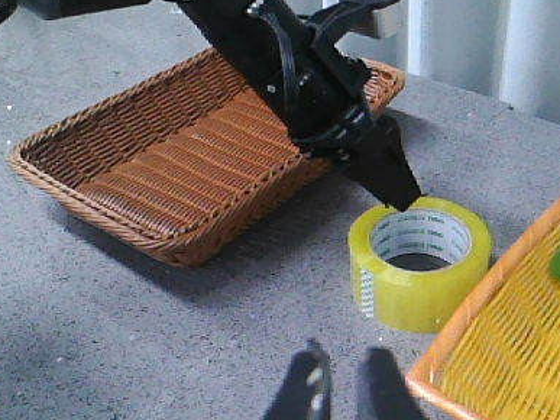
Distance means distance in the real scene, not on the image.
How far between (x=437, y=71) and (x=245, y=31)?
18.54 inches

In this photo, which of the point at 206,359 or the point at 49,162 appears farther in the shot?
the point at 49,162

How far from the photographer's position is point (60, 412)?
0.513 metres

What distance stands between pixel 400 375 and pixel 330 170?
2.033 feet

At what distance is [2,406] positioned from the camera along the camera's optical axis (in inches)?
20.64

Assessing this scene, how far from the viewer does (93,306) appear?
1.955 feet

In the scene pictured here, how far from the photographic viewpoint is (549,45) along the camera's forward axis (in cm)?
74.6

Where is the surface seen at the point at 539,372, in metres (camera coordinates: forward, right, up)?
(0.473, 0.176, -0.111)

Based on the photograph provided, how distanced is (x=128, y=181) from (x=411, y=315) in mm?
333

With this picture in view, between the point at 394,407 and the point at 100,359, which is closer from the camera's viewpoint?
the point at 394,407

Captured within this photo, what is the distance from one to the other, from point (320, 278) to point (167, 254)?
12.7 cm

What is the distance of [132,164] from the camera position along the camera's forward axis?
0.745 m

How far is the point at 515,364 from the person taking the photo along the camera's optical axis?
0.473m

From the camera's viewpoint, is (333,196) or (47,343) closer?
(47,343)

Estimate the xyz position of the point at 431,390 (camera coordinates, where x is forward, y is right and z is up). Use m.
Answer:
(0.405, 0.088, -0.104)

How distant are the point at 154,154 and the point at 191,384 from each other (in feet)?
1.010

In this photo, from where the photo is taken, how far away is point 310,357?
11.0 cm

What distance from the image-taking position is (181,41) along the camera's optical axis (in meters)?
1.012

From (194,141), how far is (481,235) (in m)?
0.347

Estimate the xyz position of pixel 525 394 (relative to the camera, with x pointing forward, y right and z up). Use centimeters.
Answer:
(46.0, 16.3, -12.2)

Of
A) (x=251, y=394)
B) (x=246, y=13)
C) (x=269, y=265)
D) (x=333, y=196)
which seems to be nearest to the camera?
(x=246, y=13)

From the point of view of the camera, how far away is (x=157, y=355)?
54.5cm

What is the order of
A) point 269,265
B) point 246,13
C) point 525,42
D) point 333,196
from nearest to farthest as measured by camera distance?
point 246,13, point 269,265, point 333,196, point 525,42
